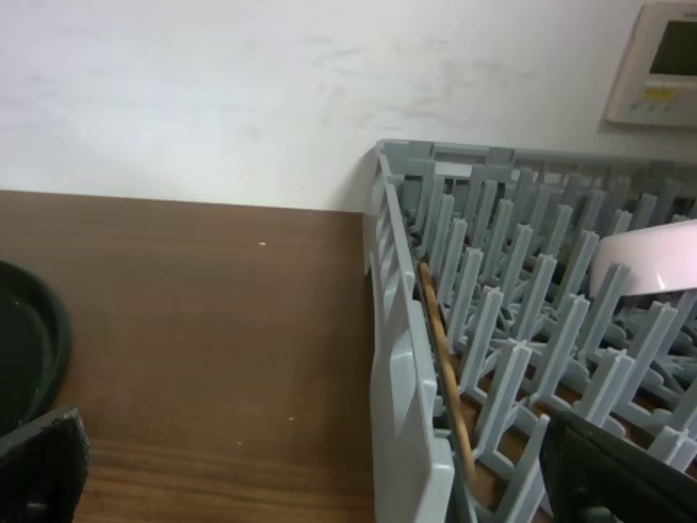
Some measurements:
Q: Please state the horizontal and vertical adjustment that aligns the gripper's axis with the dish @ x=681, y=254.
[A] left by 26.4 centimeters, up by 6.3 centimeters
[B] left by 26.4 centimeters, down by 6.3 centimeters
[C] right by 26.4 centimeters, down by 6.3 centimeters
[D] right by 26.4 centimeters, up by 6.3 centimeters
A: [C] right by 26.4 centimeters, down by 6.3 centimeters
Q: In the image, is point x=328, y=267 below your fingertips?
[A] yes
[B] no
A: [B] no
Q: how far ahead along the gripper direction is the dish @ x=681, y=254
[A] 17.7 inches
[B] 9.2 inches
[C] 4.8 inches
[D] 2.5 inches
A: [B] 9.2 inches
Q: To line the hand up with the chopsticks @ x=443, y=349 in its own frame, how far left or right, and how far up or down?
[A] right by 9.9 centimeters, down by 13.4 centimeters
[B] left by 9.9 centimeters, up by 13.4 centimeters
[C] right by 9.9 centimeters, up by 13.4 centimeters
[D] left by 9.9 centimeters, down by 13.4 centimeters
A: [A] right by 9.9 centimeters, down by 13.4 centimeters
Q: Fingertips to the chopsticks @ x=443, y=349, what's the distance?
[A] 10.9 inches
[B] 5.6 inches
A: [A] 10.9 inches
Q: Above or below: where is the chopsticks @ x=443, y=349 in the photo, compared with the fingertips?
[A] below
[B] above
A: [B] above
